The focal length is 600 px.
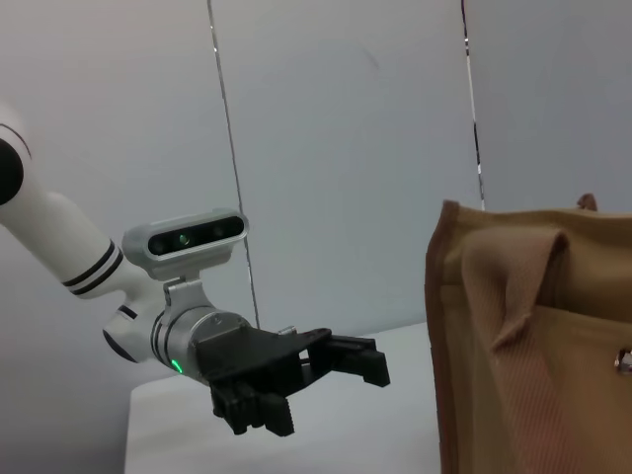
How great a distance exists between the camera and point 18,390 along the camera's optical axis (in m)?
0.793

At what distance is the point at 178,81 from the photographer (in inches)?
33.67

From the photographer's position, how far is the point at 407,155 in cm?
95.6

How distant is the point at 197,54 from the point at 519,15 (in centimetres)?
46.5

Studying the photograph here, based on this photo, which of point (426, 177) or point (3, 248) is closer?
point (3, 248)

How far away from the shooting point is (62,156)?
2.676 feet

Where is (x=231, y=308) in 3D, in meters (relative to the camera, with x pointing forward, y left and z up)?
(0.889, 0.135, -0.105)

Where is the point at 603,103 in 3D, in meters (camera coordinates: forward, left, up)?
(0.751, -0.350, 0.168)

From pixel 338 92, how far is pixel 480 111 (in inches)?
9.35

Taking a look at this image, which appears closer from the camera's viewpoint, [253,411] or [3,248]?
[253,411]

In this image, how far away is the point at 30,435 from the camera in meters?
0.801

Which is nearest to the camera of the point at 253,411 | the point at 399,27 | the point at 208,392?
the point at 253,411

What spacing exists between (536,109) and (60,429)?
2.610ft

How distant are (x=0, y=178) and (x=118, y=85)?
1.288ft

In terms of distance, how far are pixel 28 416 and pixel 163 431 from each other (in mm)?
249

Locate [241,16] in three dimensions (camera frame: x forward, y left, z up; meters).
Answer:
(0.871, 0.117, 0.322)

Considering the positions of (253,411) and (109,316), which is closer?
(253,411)

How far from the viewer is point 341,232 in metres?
0.930

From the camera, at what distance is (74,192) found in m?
0.822

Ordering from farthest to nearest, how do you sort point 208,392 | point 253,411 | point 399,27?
1. point 399,27
2. point 208,392
3. point 253,411

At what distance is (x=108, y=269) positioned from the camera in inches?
22.51

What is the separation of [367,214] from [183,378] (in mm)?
369

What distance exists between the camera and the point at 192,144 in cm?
86.4
